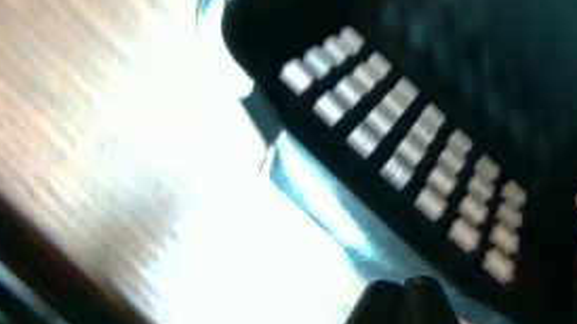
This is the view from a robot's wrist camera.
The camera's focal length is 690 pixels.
What's the range from the camera to point (550, 1), in mm? -> approximately 210 millimeters
Point (550, 1) is how far from point (512, 108), in mm? -> approximately 38 millimeters
How far does the camera sit from point (68, 310), in mm? -> approximately 301 millimeters
I'd like to know which is nearer the camera: point (521, 234) or point (131, 165). -> point (521, 234)
Work out how far point (512, 108) is from the camera's viewpoint. Use mm. -> approximately 225 millimeters
What depth would a depth sensor at the camera report for point (510, 194), in mm? -> approximately 212 millimeters
distance from camera to point (344, 108), in mm? -> approximately 186 millimeters
How far do you reckon point (510, 194) is from point (521, 234), in mm? -> approximately 19 millimeters
